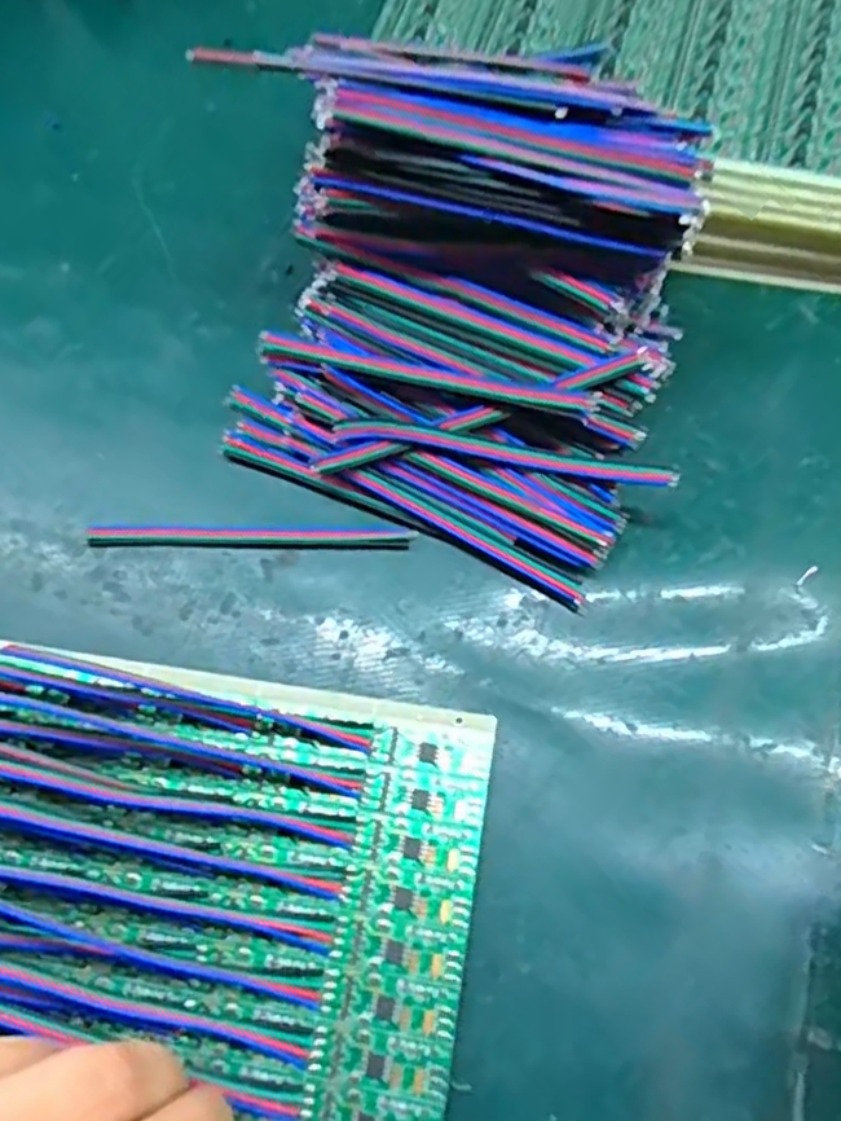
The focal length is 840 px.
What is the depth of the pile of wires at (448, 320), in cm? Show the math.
Edge pixels: (574, 50), (574, 612)
Actual size ≈ 15.5 cm
Size in the image = 612 - 50 = 562 px
Distance from the camera = focal length * actual size / size in the image = 840 * 15.5 / 562 = 23.2 cm
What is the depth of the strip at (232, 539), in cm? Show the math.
Edge pixels: (86, 537), (413, 539)
Actual size ≈ 9.7 cm
Size in the image = sqrt((413 - 86)^2 + (539 - 537)^2) = 327 px
Distance from the camera = focal length * actual size / size in the image = 840 * 9.7 / 327 = 24.9 cm
